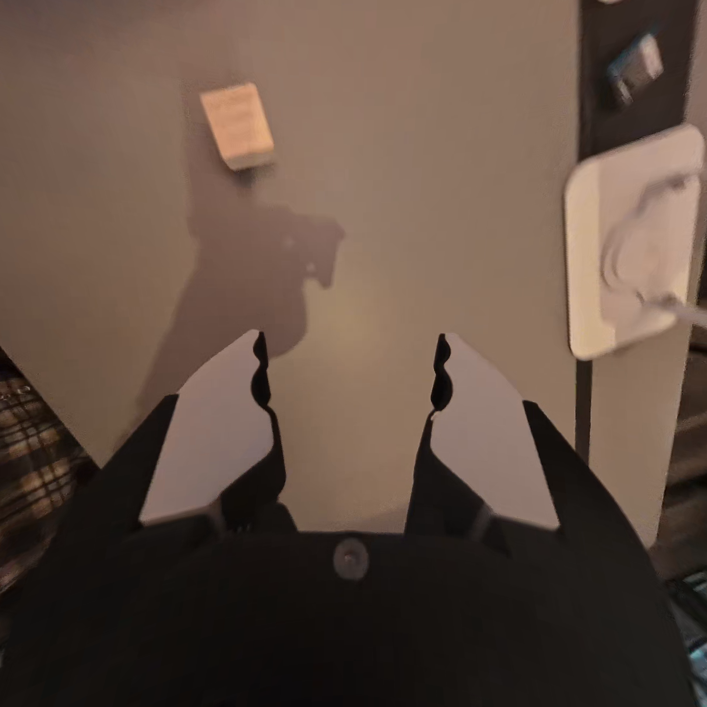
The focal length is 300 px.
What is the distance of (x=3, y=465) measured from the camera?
0.318m

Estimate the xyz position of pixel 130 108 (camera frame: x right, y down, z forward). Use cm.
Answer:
(-17.1, -18.8, 22.7)

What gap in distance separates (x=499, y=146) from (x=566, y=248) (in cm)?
13.7

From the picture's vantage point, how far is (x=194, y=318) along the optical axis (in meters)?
0.287

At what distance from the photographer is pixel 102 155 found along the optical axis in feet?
0.765

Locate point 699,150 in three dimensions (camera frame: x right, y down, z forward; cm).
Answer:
(37.4, -21.9, 32.1)

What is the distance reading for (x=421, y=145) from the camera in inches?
10.77

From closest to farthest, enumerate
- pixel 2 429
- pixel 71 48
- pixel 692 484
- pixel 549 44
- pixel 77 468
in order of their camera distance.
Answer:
pixel 71 48 → pixel 549 44 → pixel 2 429 → pixel 77 468 → pixel 692 484

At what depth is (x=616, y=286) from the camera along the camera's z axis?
13.98 inches

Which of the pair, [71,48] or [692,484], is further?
[692,484]

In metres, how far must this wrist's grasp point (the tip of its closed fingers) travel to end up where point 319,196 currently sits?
0.189

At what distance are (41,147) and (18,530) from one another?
1.265 feet

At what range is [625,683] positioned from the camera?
0.038 metres

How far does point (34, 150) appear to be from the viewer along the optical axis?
225 mm

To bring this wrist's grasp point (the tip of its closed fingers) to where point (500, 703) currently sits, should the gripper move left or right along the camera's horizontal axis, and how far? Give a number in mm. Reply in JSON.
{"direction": "right", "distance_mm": 18}

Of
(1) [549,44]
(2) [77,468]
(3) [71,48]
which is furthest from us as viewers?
(2) [77,468]

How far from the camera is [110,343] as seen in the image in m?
0.280

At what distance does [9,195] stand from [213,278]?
0.153 metres

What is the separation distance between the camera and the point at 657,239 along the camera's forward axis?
13.53 inches

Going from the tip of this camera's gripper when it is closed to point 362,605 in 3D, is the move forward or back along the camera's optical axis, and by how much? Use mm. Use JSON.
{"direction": "back", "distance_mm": 100}

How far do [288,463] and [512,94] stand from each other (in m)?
0.445

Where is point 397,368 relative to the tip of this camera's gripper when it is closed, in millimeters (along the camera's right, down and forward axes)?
(51, 26, 203)

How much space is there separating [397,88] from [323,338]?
0.759 ft

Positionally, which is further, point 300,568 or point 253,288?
point 253,288

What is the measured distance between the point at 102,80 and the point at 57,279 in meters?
0.158

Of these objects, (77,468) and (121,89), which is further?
(77,468)

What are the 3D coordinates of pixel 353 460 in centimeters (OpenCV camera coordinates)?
(0.0, 13.6, 38.0)
